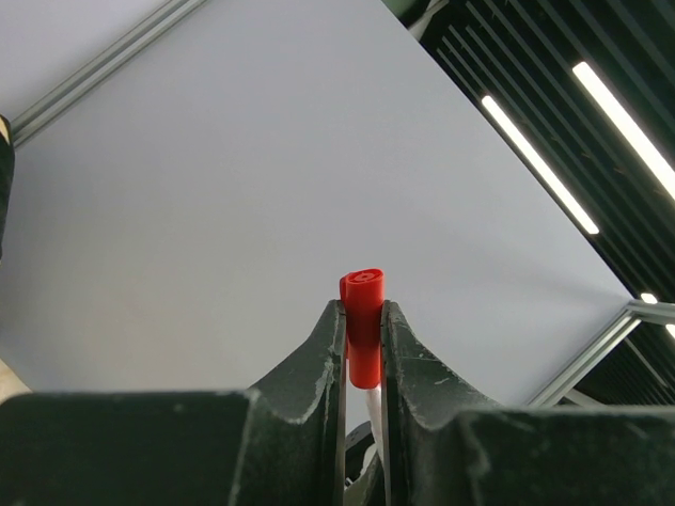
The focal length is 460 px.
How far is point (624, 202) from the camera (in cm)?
273.7
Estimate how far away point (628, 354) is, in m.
3.823
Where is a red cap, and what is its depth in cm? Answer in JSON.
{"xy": [364, 282], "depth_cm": 13.8}
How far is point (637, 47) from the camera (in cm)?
194.6
